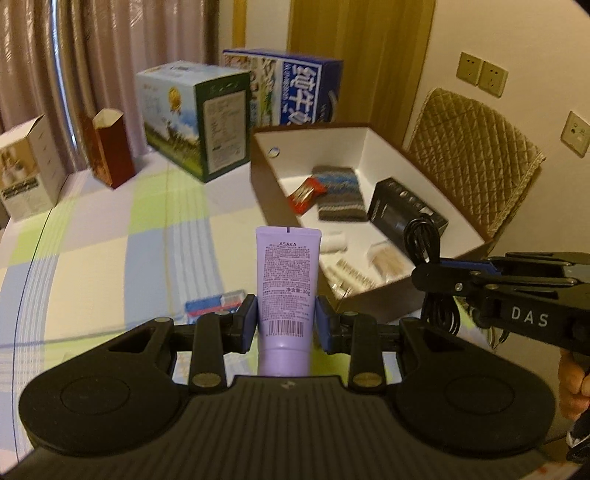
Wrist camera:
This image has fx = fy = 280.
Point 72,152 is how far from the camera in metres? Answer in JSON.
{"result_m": 1.047}
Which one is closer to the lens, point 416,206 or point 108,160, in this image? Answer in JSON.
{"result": "point 416,206"}
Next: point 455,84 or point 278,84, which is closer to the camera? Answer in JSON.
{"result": "point 278,84"}
